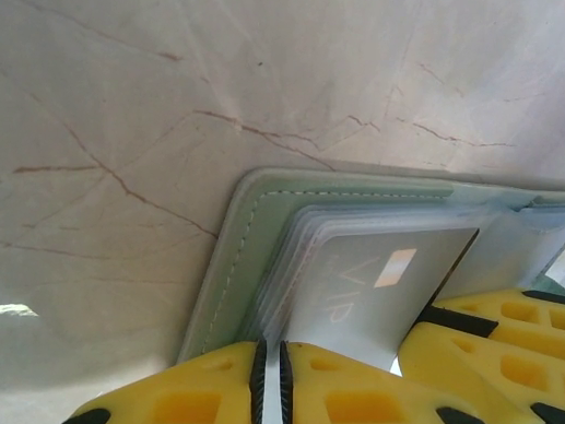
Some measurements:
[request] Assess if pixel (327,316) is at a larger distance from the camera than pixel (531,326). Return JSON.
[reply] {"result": false}
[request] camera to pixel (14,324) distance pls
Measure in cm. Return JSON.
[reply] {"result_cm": 6.6}
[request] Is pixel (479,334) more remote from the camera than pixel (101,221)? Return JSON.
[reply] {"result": true}
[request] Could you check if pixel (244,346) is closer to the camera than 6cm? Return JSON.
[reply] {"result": false}
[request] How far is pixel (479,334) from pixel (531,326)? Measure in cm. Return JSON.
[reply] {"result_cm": 1.4}
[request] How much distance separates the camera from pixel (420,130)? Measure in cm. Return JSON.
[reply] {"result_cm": 8.7}
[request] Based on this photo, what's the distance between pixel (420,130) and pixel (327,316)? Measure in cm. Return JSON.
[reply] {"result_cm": 4.5}
